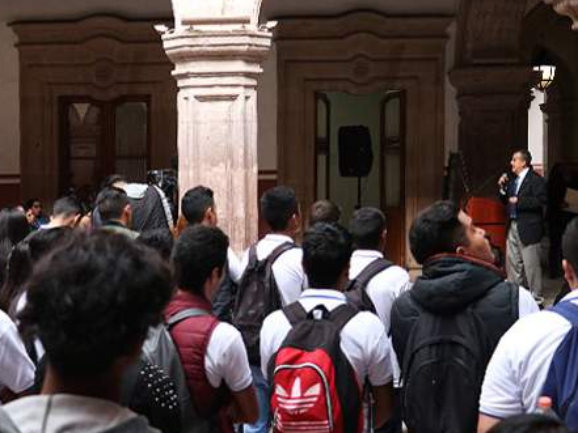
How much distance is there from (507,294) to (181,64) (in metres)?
5.08

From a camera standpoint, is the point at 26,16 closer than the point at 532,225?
No

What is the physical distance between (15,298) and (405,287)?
162cm

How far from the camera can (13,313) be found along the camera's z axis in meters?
3.87

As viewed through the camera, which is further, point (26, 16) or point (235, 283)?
point (26, 16)

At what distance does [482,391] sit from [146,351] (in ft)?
2.86

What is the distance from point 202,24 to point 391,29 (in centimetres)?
522

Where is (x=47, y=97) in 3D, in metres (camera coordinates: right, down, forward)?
(-2.70, -1.34, 13.52)

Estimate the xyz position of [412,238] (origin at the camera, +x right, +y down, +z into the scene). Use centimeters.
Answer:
(38, 7, 371)

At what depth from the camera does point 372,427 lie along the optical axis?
11.5 feet

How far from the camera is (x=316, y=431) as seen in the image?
3264 mm

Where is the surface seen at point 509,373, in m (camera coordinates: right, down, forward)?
(0.54, 0.38, 2.94)

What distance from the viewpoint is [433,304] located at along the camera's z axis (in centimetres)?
342

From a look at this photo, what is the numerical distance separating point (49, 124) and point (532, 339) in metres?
11.2

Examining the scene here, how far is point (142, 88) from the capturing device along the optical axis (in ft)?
44.6

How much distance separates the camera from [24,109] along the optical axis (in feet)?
44.1

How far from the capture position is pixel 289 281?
5.04m

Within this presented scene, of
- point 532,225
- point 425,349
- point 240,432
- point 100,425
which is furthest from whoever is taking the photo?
point 532,225

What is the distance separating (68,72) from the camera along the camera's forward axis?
13.5 m

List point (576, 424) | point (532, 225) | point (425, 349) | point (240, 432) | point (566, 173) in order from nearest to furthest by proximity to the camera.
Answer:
point (576, 424) → point (425, 349) → point (240, 432) → point (532, 225) → point (566, 173)

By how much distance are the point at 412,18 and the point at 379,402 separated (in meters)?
10.1

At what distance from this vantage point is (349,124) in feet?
44.8

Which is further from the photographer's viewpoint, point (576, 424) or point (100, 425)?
point (576, 424)
